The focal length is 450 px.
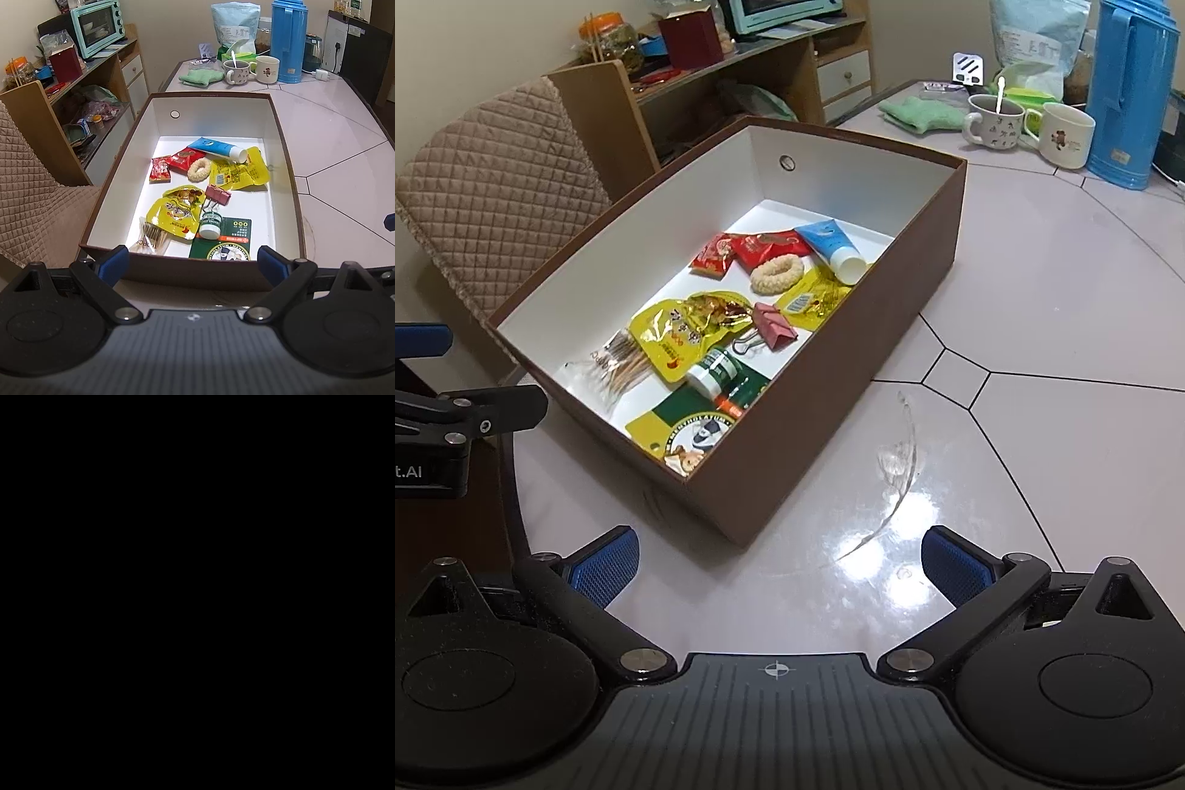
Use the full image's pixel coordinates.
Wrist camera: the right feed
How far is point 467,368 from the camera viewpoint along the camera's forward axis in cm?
108.6

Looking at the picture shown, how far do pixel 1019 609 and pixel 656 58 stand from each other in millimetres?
1327

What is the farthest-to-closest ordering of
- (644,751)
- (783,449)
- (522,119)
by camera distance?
(522,119)
(783,449)
(644,751)

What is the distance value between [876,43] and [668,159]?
0.796 meters

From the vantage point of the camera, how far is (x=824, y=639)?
261 millimetres

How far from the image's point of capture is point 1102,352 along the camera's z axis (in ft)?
1.143

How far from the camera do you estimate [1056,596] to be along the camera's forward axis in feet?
0.250

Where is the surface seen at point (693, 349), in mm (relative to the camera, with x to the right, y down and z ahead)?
(-82, -39, 383)

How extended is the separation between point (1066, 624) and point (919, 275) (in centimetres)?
32.0

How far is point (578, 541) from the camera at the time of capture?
31.6 centimetres

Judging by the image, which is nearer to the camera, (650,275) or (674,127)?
(650,275)

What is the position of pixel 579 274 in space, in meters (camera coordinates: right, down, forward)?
(-0.183, -0.108, 0.359)

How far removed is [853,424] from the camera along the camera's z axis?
13.52 inches

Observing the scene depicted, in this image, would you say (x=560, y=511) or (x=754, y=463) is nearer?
(x=754, y=463)

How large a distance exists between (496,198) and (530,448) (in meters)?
0.698

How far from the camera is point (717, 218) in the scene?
18.52 inches

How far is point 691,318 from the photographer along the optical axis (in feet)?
1.269

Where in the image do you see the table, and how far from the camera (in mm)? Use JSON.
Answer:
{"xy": [1082, 340], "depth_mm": 358}
